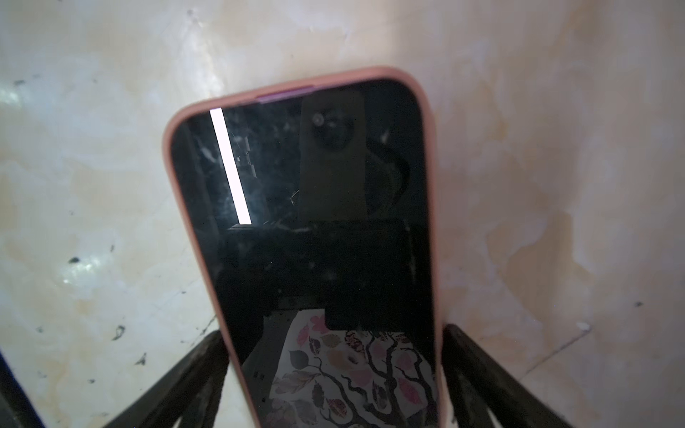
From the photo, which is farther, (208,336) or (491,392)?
(208,336)

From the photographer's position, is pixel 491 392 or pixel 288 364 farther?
pixel 288 364

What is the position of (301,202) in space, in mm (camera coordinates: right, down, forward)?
(-10, 0, 76)

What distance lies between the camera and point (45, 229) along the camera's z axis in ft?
0.276

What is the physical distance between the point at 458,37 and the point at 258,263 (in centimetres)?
9.0

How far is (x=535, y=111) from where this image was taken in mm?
75

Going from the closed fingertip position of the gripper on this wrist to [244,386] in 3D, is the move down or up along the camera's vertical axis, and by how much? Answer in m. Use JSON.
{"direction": "down", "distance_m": 0.019}

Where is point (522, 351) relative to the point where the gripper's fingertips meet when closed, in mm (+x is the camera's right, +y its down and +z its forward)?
(80, 7, 4)

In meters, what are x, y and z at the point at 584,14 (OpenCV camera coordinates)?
(0.072, -0.051, 0.069)

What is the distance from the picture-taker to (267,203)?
7.6 centimetres

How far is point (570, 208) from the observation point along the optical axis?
83 mm

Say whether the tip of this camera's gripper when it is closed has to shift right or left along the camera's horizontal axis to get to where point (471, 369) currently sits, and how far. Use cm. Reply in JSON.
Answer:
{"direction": "right", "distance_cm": 4.5}

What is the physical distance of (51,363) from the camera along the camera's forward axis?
99 millimetres

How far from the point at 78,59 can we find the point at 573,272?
17.8 cm

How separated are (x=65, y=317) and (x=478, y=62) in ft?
0.555

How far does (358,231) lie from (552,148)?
0.068 metres

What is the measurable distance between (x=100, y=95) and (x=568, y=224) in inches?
6.28

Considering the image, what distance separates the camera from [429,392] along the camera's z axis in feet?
0.313

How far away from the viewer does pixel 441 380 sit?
0.097m

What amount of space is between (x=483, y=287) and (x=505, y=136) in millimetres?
52

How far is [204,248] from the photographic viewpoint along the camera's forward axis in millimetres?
81

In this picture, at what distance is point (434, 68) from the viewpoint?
72mm

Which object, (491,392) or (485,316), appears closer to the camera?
(491,392)

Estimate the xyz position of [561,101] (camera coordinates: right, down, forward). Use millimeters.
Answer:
(71, -30, 75)

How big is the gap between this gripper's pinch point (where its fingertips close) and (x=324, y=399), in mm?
24
